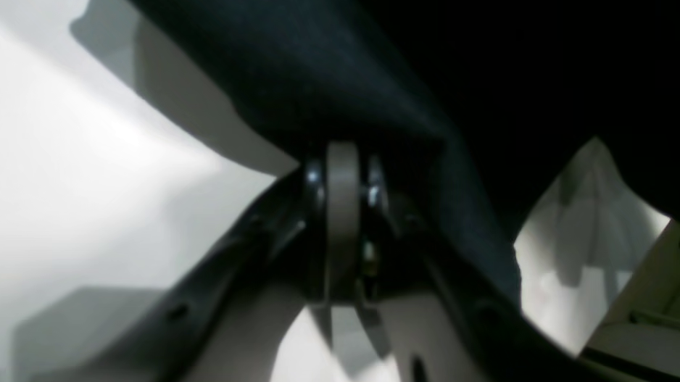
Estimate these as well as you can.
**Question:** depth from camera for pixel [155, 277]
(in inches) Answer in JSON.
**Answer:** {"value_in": 4.8}

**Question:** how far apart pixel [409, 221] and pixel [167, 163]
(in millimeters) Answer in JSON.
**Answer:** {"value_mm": 81}

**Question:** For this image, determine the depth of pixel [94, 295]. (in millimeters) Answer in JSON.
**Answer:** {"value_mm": 116}

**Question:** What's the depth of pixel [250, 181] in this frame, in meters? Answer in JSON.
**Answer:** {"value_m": 0.136}

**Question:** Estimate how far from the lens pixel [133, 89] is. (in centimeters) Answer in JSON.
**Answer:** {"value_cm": 11.9}

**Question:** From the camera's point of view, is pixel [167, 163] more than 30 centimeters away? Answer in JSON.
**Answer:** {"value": false}

